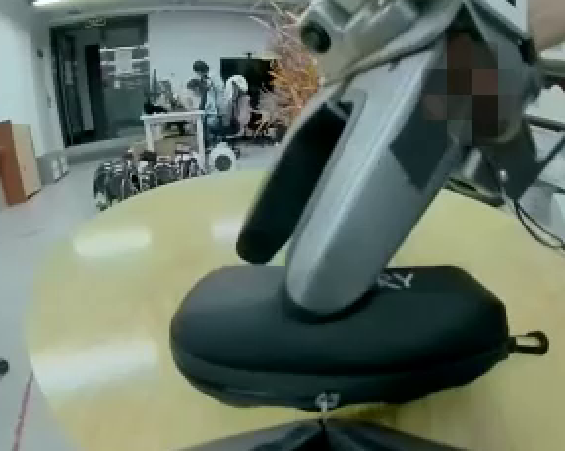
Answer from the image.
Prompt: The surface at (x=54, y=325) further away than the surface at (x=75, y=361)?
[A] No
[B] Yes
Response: B

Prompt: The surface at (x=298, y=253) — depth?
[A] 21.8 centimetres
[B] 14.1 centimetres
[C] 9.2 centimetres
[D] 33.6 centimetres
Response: C

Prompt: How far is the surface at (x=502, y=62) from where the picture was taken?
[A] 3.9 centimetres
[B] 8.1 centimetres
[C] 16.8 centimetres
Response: B

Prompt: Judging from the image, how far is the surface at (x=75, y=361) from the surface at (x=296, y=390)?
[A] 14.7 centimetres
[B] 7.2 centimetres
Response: A

